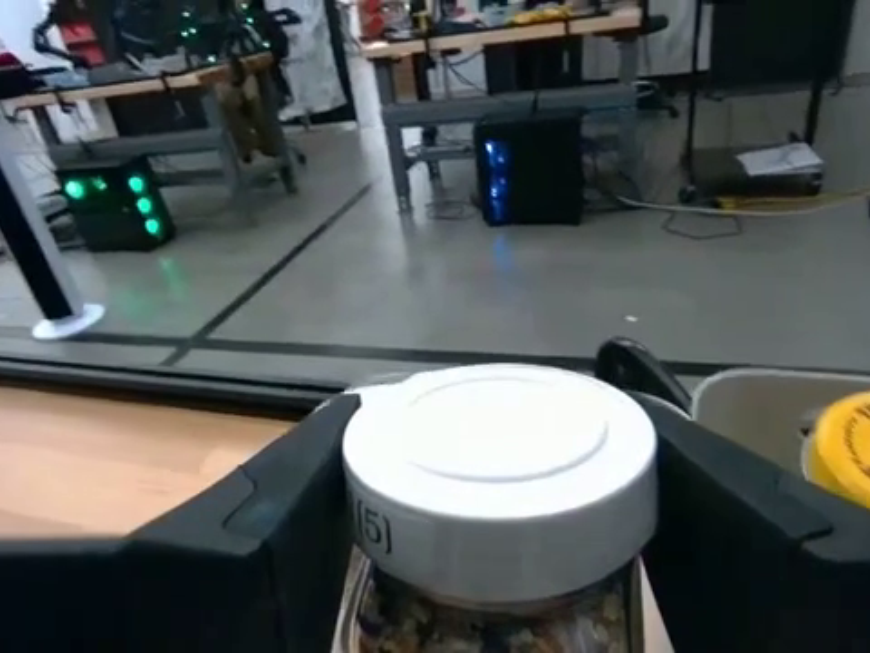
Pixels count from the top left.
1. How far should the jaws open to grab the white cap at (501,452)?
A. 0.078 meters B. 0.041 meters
B. 0.041 meters
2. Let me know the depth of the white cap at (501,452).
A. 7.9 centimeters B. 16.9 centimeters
A. 7.9 centimeters
